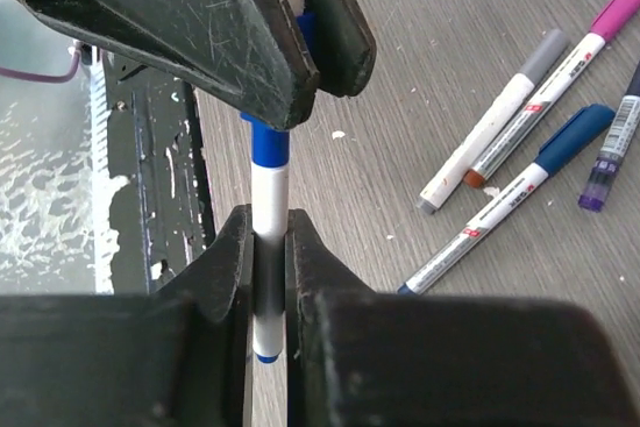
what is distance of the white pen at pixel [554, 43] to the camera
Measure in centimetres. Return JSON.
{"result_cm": 24.7}
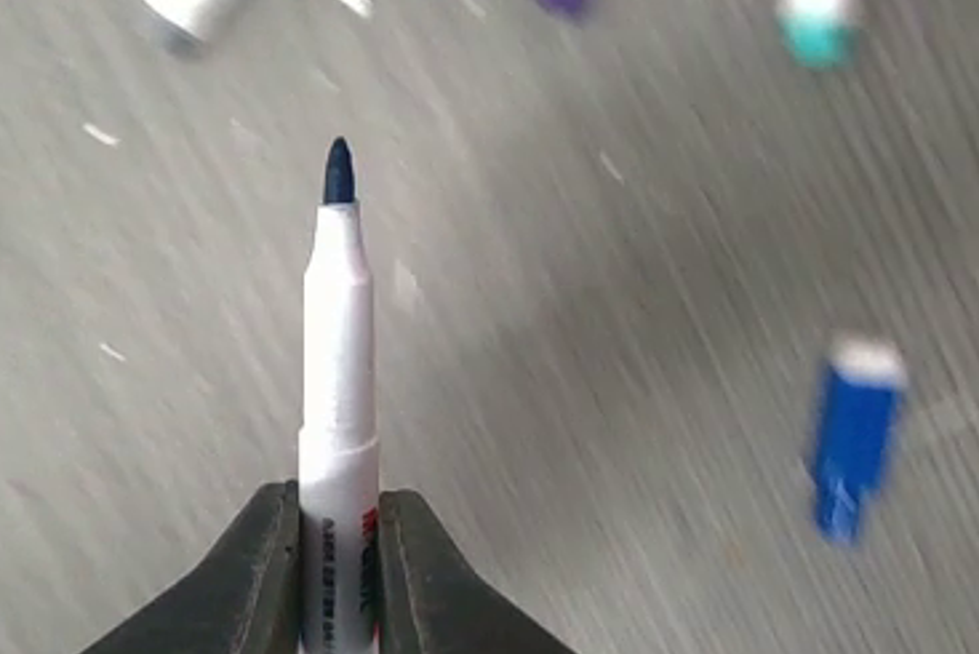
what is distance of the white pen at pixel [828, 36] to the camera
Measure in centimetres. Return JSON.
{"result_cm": 19.7}
